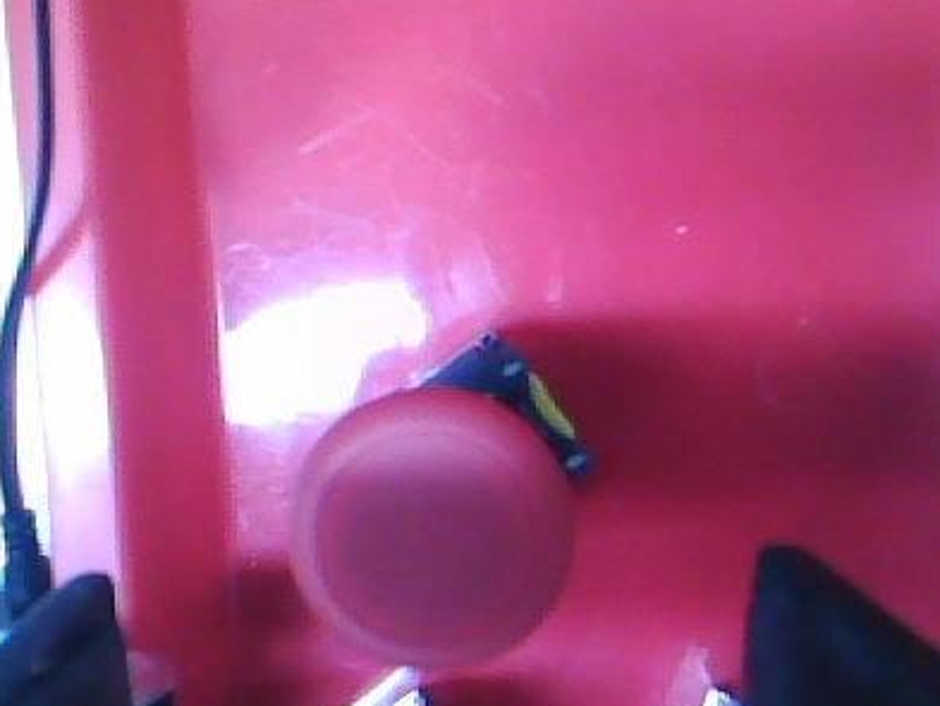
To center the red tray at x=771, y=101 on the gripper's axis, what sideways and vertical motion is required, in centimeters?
Right 6 cm; up 3 cm.
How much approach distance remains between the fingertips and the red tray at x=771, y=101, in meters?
0.12 m.
